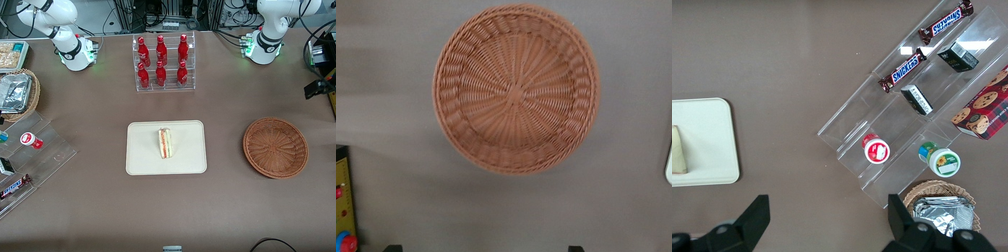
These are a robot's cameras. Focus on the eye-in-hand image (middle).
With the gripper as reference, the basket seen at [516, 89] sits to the right.
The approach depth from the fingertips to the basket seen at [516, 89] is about 398 mm.
